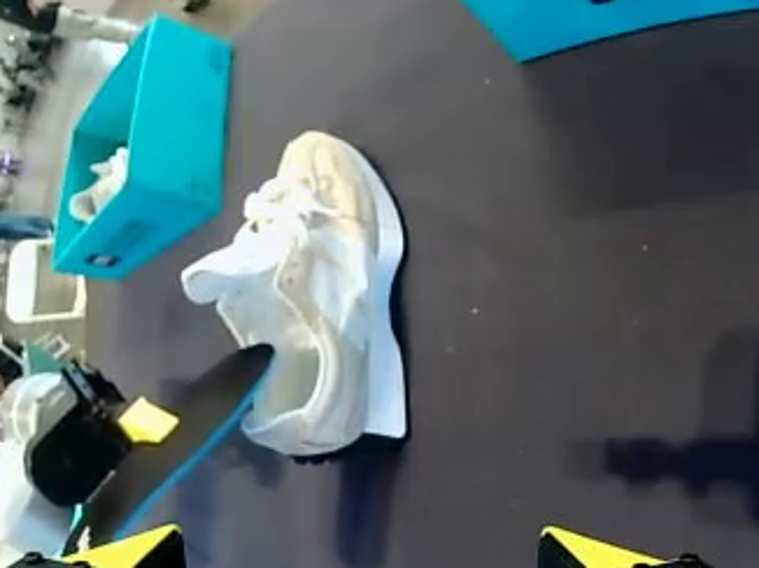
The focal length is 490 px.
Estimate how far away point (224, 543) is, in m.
0.560
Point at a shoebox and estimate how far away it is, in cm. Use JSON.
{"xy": [161, 101], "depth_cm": 52.9}
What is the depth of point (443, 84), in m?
0.378
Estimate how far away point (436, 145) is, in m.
0.381
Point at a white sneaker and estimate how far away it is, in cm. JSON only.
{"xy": [301, 280], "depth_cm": 34.0}
